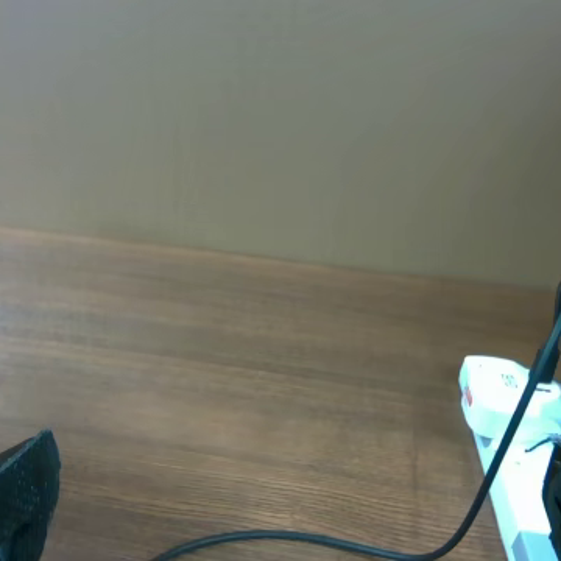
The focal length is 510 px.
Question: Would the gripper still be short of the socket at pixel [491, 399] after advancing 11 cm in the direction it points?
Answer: Yes

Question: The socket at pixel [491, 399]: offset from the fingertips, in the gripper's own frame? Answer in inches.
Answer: right 4.9, down 5.6, forward 8.0

